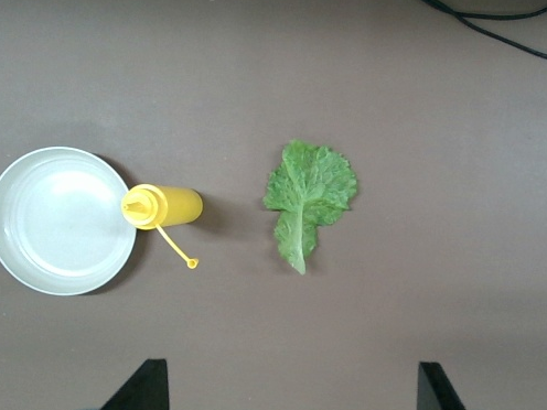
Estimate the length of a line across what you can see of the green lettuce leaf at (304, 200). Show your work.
Physical size ≈ 15.4 cm
Edge pixels: (278, 250), (331, 149)
Size in pixels = √((331 − 278)² + (250 − 149)²) = 114 px
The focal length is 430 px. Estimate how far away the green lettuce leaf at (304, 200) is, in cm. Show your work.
Distance from the camera = focal length × physical size ÷ size in pixels = 430 × 15.4 ÷ 114 = 58.1 cm
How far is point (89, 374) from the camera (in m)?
0.598
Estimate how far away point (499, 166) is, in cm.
58.3
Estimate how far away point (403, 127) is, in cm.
58.0
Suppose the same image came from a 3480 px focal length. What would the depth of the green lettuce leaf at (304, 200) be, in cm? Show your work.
Distance from the camera = focal length × physical size ÷ size in pixels = 3480 × 15.4 ÷ 114 = 470.1 cm
